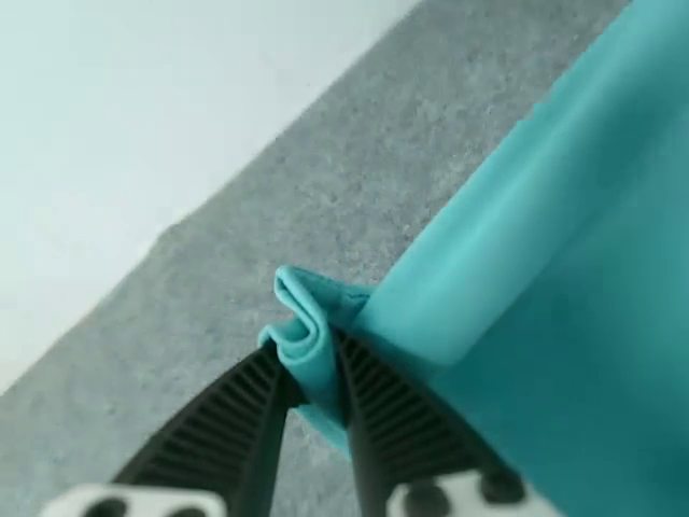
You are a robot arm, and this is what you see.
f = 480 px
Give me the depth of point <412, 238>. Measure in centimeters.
30.2 centimeters

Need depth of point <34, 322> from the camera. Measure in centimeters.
46.2 centimeters

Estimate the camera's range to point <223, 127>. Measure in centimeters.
40.6 centimeters

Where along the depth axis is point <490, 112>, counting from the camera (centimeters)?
31.1 centimeters

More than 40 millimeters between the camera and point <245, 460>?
yes

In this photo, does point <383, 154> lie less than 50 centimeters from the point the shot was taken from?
yes

